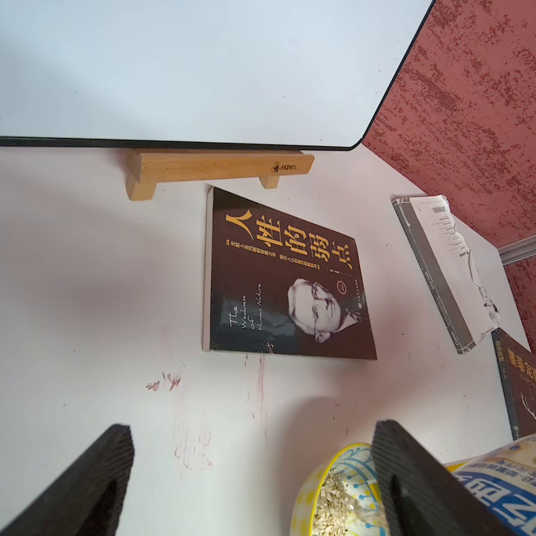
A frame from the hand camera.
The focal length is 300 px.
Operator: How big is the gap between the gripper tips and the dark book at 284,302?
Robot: 201 mm
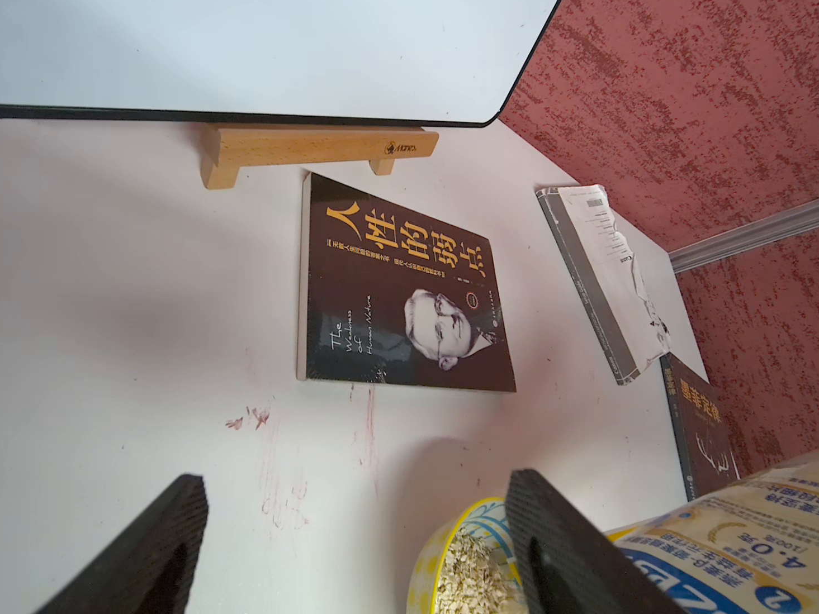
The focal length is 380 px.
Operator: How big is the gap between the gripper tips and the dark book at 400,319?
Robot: 199 mm
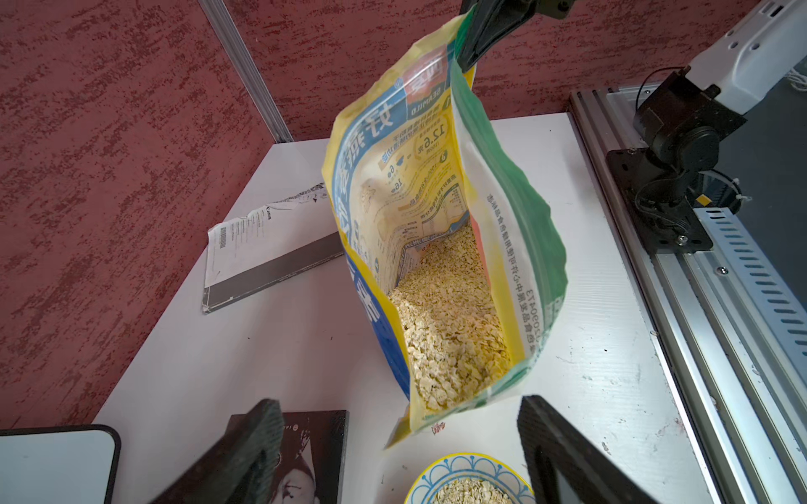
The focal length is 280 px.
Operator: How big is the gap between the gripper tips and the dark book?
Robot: 275 mm
